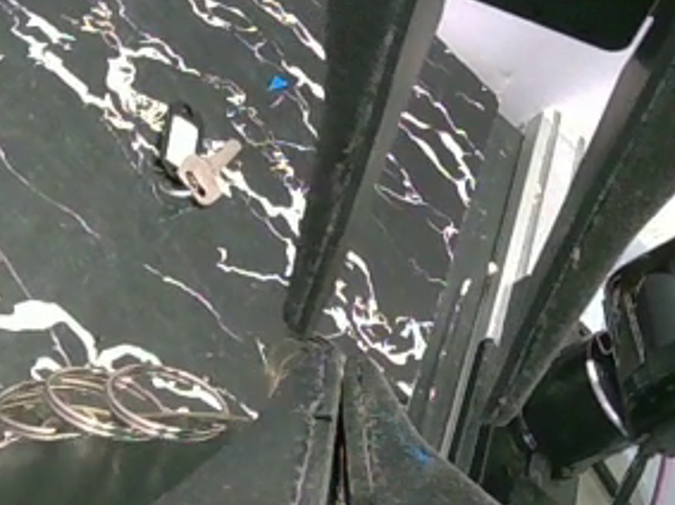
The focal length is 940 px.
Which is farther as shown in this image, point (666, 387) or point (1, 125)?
point (666, 387)

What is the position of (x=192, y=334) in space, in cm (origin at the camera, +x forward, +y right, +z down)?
(40.2, -6.2, 3.5)

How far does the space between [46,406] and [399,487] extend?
269mm

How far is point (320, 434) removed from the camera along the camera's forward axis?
0.362ft

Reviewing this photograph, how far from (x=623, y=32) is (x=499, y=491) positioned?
4.51 inches

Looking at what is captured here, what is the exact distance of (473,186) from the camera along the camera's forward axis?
60.7cm

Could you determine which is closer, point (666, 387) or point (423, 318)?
point (666, 387)

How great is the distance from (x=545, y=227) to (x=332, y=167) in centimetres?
52.3

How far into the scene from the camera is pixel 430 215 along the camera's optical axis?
56.0 centimetres

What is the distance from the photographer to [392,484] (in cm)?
9.1

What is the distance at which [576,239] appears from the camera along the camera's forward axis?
141 millimetres

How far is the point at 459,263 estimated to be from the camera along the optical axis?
1.834ft

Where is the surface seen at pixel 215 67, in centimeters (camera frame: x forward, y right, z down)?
(49.4, -6.4, -9.7)

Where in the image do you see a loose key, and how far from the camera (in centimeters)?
(199, 167), 44.6 centimeters

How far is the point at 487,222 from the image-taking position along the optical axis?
1.987ft

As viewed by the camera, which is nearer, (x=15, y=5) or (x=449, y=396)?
(x=15, y=5)

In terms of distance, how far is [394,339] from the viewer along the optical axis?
19.23 inches

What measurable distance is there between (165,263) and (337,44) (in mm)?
285
